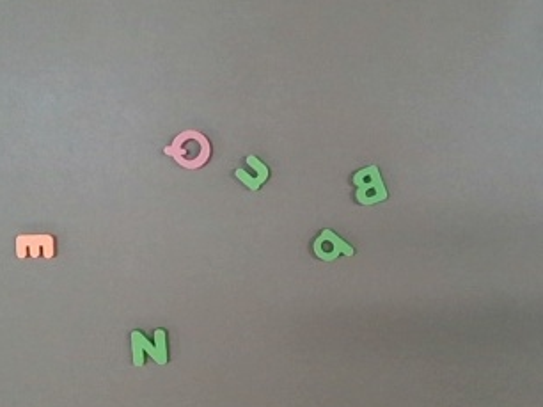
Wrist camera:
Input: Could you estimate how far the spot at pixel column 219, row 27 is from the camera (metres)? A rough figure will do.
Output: about 0.59 m
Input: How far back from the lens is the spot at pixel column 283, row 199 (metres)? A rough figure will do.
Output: about 0.60 m
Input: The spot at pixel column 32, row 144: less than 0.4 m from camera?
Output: no
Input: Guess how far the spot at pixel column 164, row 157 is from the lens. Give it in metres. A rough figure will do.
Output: about 0.60 m
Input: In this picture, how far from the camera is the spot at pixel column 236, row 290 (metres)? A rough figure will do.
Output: about 0.60 m
